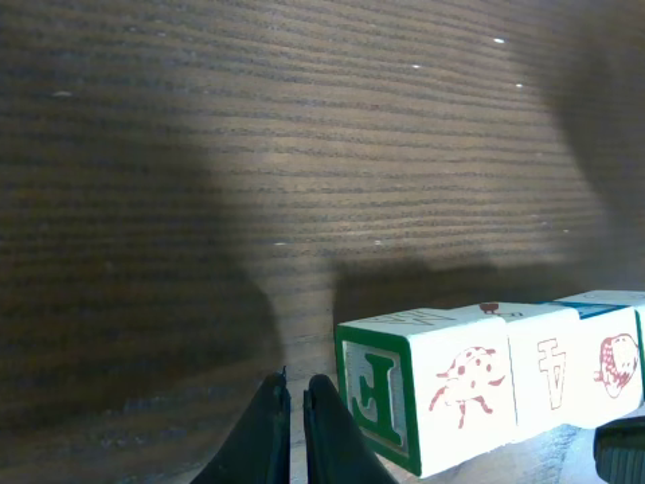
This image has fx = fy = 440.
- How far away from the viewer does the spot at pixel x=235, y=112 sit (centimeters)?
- 10.8 cm.
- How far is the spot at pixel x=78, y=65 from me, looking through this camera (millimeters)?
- 90 mm.
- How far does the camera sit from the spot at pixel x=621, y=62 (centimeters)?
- 20.8 cm.
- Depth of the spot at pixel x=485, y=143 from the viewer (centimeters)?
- 15.5 cm.
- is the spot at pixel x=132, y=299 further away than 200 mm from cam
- No.
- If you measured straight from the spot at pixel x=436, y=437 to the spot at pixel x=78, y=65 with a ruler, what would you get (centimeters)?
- 10.9 cm.
